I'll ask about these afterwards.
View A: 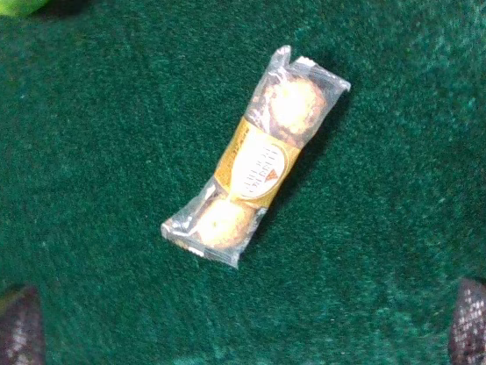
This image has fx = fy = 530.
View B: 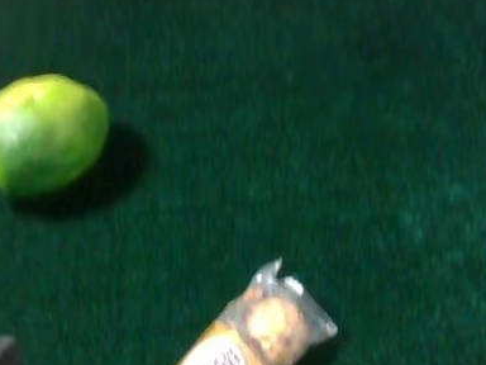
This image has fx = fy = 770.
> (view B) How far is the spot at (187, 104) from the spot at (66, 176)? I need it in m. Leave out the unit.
0.101
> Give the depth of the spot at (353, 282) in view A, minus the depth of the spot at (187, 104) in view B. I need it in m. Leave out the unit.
-0.183
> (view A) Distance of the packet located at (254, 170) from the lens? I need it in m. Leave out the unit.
0.297
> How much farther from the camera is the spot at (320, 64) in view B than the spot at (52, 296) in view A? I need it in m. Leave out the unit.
0.162
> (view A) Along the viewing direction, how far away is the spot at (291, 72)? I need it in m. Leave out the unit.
0.293
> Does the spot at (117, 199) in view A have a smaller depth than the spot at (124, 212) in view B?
Yes.
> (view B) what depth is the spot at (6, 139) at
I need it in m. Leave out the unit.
0.440
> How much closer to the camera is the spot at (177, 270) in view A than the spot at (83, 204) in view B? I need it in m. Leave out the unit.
0.117
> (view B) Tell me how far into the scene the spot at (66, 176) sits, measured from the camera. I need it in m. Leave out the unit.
0.460
